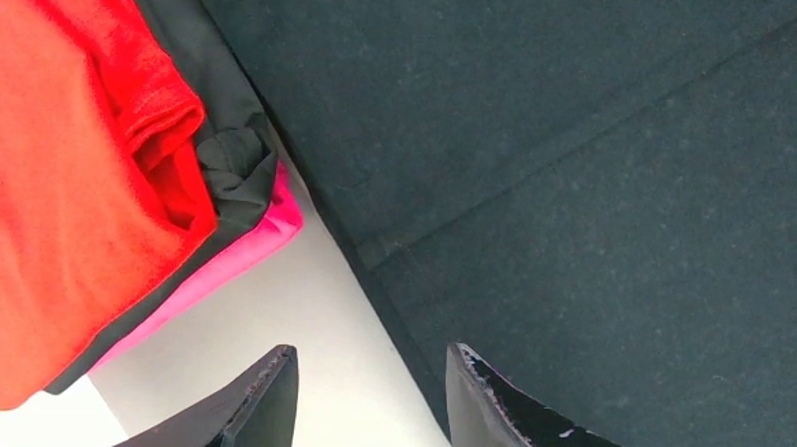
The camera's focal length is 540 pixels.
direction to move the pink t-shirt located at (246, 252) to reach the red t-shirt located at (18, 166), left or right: left
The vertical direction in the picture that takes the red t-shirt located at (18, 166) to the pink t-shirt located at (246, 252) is down.
